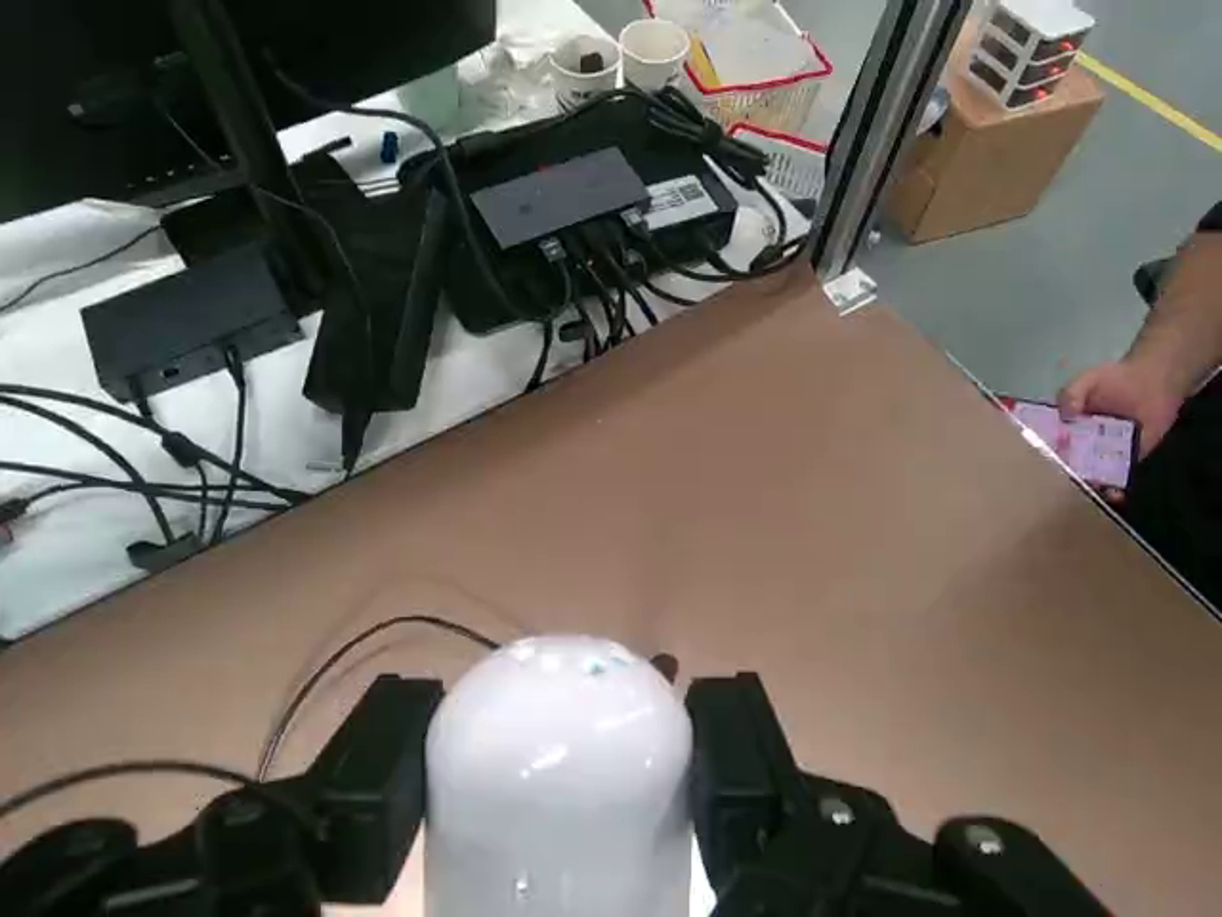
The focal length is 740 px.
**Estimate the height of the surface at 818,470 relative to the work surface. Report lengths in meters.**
0.000

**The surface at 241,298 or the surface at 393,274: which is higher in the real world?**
surface at 393,274

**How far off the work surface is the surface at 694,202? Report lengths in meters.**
0.044

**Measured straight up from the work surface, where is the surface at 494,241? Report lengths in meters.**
0.060

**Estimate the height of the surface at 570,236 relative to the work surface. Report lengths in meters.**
0.055

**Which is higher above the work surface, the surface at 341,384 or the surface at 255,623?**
surface at 341,384

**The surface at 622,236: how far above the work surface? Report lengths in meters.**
0.048

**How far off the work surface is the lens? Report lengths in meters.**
0.488

